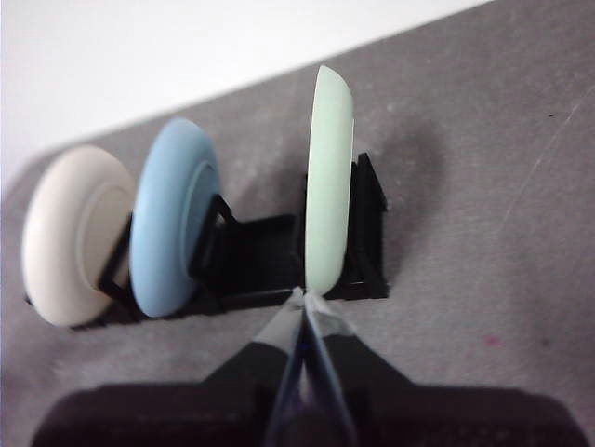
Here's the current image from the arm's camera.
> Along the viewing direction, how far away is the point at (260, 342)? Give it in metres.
0.096 metres from the camera.
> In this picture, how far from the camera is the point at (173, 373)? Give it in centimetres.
Approximately 44.4 centimetres.
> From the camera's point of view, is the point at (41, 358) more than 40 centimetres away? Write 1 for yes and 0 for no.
1
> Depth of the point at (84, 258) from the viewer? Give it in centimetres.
I'd say 44.2 centimetres.
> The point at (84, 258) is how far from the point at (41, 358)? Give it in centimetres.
About 20.5 centimetres apart.
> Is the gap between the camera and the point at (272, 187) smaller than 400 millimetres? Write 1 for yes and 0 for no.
0
